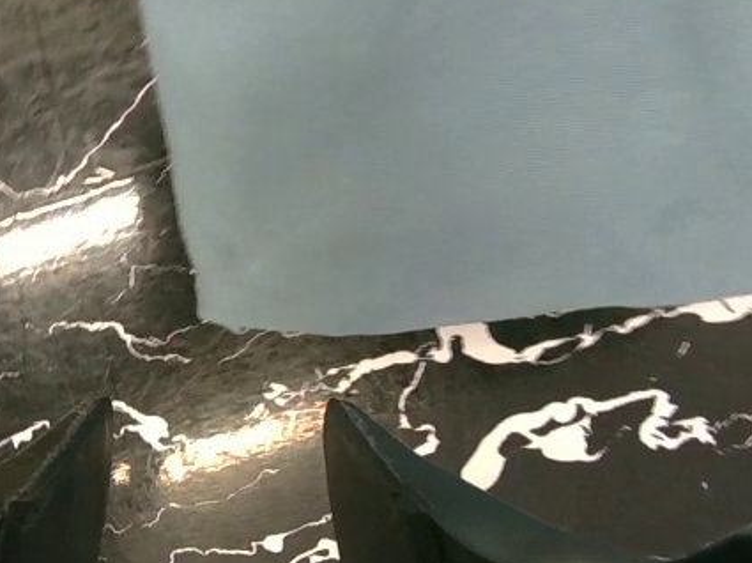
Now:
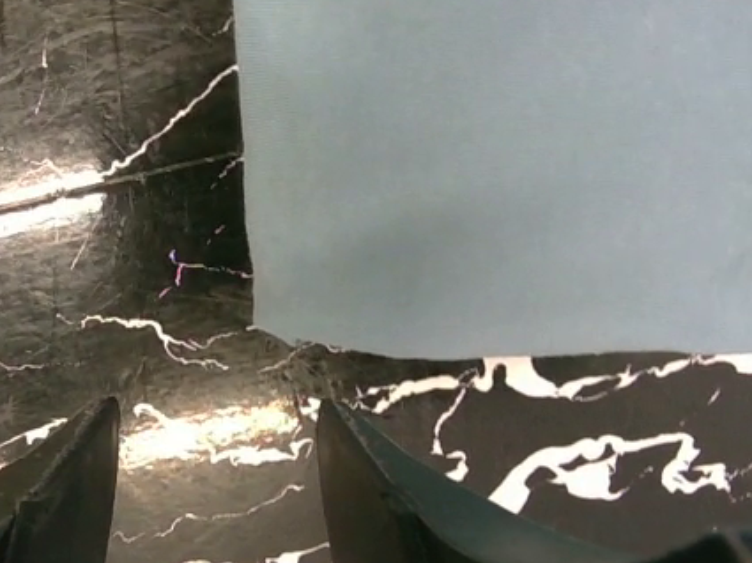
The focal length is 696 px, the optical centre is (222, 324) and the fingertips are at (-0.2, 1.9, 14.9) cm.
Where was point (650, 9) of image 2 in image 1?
out of view
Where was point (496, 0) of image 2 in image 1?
out of view
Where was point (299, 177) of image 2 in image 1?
[219, 174]
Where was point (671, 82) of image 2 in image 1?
[567, 42]
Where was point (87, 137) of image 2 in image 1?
[33, 157]
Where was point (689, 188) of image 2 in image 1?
[605, 143]
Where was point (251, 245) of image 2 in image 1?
[188, 242]
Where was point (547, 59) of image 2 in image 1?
[435, 36]
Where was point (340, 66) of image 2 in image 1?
[242, 67]
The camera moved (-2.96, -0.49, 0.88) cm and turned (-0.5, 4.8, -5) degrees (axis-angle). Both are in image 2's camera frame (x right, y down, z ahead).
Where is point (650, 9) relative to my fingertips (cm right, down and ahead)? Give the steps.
Match in image 1: out of view, so can't triangulate
Depth by eye ≈ 14.9 cm
Right of the camera = (x - centre x) × depth / focal length = (650 - 222) × 14.9 / 696 = 9.2 cm
Down from the camera = (y - centre y) × depth / focal length = (9 - 324) × 14.9 / 696 = -6.7 cm
Offset = (right, down, depth) - fingertips = (9.2, -6.7, 14.9) - (-0.2, 1.9, 14.9) = (9.4, -8.6, 0.0) cm
Between the fingers? no
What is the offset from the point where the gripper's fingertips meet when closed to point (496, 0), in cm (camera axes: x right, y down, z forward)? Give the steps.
Match in image 1: out of view, so can't triangulate
Depth by eye ≈ 14.3 cm
Right of the camera = (x - centre x) × depth / focal length = (496 - 222) × 14.3 / 696 = 5.6 cm
Down from the camera = (y - centre y) × depth / focal length = (0 - 324) × 14.3 / 696 = -6.7 cm
Offset = (right, down, depth) - fingertips = (5.6, -6.7, 14.3) - (-0.2, 1.9, 14.9) = (5.8, -8.6, -0.6) cm
Between the fingers? no
